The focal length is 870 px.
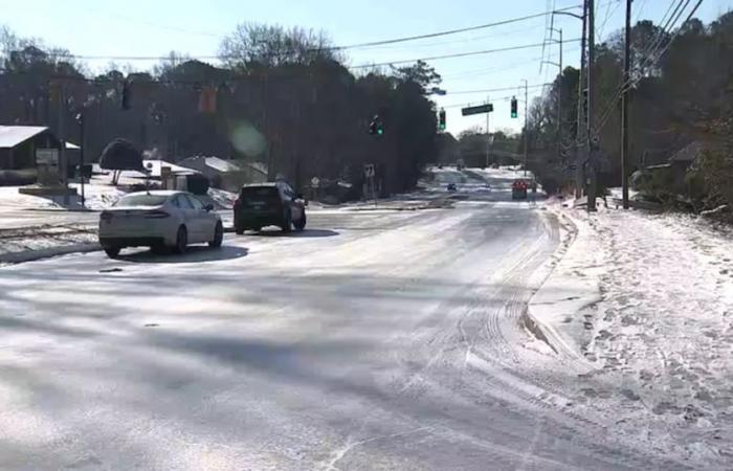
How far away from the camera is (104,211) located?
19.6m

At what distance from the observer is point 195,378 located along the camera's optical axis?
7.43 m

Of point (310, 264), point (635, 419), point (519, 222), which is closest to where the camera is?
point (635, 419)

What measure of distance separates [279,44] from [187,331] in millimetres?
70711

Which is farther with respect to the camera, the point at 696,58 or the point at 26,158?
the point at 26,158

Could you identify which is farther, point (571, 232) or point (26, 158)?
point (26, 158)

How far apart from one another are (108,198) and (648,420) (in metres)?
57.6

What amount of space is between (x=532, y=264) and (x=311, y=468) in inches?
504

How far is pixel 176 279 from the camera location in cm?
1462

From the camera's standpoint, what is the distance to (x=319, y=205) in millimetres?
67500

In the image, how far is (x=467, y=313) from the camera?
1105cm

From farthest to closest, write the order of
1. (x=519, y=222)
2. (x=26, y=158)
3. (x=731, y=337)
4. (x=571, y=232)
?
(x=26, y=158)
(x=519, y=222)
(x=571, y=232)
(x=731, y=337)

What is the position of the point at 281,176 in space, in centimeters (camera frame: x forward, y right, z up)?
(7275, -711, 493)

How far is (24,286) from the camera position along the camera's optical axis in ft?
45.3

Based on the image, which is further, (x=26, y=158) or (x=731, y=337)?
(x=26, y=158)

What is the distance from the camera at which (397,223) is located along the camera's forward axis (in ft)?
112

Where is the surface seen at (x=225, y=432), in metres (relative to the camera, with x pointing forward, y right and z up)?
(5.89, -0.95, -1.33)

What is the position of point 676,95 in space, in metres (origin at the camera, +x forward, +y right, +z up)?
(45.44, 16.15, 7.27)

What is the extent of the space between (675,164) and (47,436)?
153 ft

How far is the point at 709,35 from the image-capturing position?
122 feet

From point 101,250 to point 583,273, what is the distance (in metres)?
12.4

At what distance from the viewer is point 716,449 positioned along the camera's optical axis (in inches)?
219

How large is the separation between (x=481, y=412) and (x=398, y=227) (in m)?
24.5
